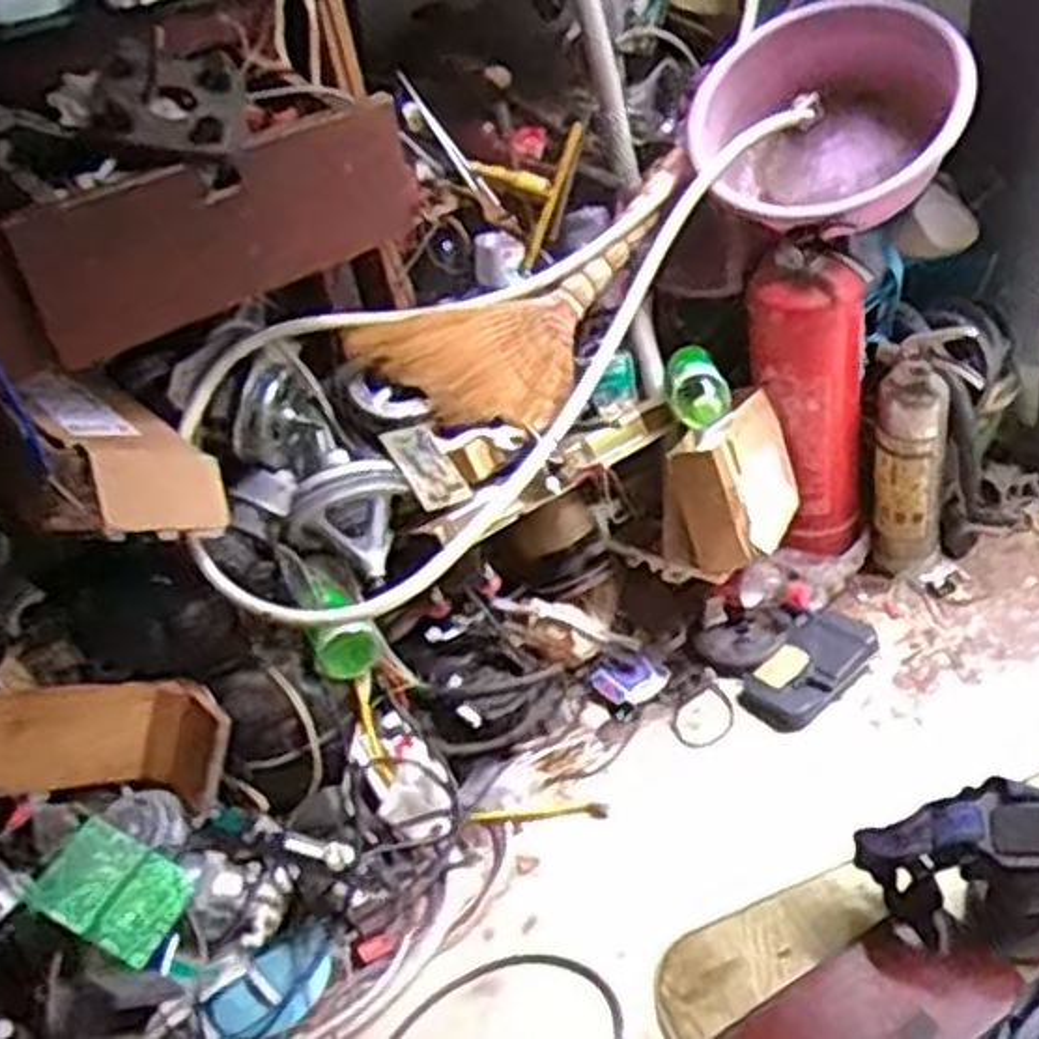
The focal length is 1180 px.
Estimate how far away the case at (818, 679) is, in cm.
145.2
